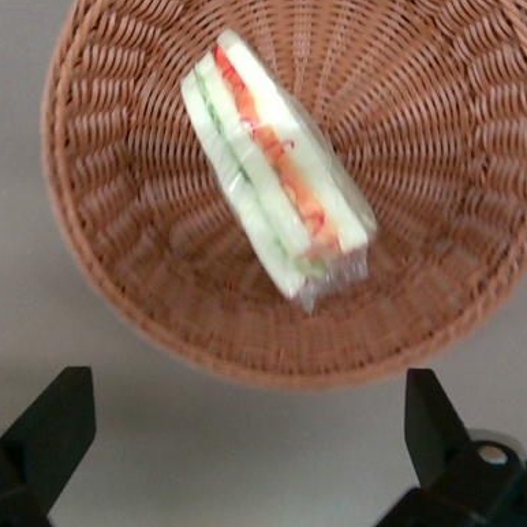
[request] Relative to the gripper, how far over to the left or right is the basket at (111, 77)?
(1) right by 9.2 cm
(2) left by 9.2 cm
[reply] (2) left by 9.2 cm
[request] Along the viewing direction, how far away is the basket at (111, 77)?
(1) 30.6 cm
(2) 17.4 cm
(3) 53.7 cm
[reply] (1) 30.6 cm
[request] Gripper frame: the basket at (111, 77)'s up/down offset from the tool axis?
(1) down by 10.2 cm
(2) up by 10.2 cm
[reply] (2) up by 10.2 cm
